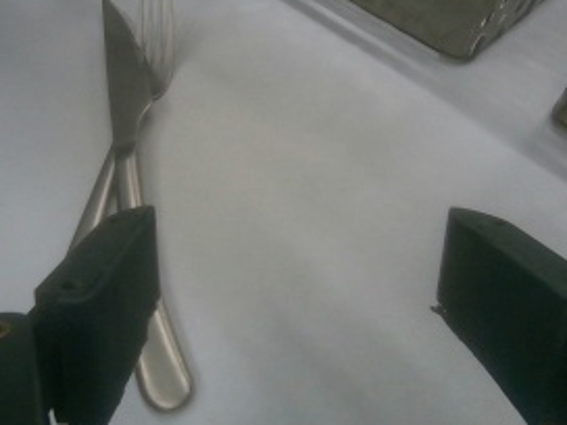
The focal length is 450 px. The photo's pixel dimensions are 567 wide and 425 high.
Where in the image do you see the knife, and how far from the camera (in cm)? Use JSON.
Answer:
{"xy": [128, 132], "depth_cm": 20.7}

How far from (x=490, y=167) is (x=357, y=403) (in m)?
0.117

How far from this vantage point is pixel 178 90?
0.233m

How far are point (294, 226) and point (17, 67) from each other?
0.187 meters

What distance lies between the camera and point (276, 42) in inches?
9.83

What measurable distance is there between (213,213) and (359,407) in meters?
0.094

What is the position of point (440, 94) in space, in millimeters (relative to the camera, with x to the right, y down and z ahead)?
(77, -58, 226)

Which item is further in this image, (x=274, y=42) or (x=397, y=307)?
(x=274, y=42)

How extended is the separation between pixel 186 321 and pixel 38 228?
0.081 metres

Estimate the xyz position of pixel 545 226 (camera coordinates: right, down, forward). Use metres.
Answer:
(0.104, 0.005, 0.187)

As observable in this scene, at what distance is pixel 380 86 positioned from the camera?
0.755 feet

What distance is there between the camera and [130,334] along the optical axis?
0.264 feet

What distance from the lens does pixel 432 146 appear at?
210mm

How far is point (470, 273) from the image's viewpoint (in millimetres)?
92

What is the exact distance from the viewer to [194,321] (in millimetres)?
170

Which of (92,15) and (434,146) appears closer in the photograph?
(434,146)

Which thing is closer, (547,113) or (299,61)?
(547,113)

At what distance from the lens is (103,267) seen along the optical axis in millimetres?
73
